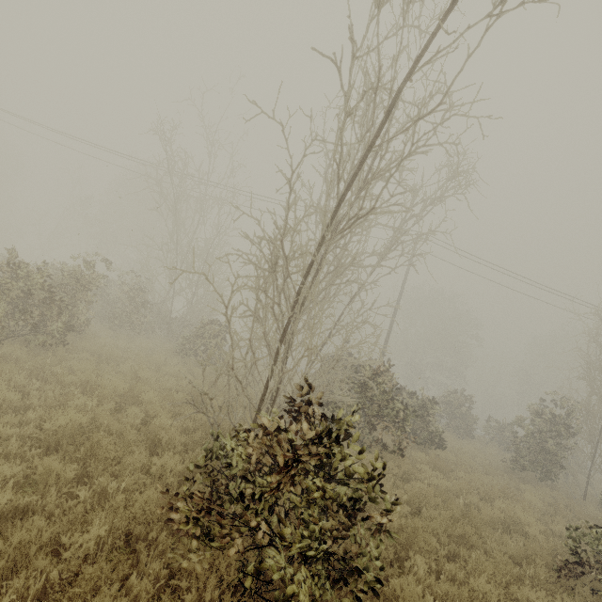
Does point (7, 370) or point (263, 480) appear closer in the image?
point (263, 480)

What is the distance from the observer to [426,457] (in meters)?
11.2

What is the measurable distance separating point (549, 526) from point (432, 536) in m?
6.07

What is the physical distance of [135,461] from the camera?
522 centimetres

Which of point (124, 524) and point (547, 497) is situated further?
point (547, 497)

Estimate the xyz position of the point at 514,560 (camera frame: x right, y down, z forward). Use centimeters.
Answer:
(460, 559, 650)

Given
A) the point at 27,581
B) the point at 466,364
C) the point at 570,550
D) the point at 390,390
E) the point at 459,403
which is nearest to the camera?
the point at 27,581

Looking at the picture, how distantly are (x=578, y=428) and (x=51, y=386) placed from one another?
62.1ft

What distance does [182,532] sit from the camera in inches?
150

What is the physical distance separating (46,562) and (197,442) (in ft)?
13.4

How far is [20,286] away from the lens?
8.50 metres

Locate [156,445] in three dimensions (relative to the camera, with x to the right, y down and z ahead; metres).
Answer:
(-3.03, 3.03, 6.31)

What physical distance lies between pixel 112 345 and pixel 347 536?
1270 centimetres

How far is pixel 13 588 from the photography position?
266cm

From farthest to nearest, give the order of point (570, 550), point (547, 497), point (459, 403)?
point (459, 403)
point (547, 497)
point (570, 550)

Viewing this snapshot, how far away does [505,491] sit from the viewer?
1025cm

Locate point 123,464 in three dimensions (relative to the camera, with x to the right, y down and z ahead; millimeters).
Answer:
(-2961, 2726, 5027)

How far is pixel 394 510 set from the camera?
323cm

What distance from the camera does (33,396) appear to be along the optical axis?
6289 mm

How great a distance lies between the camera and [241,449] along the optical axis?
340cm
